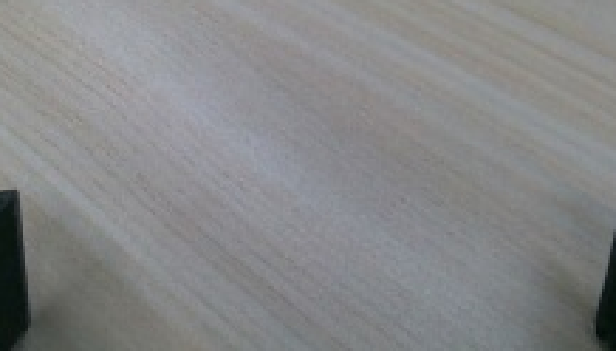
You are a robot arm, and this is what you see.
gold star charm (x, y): can't see any gold star charm
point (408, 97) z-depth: 4.7 in
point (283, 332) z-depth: 3.9 in
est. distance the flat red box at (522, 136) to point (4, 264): not visible
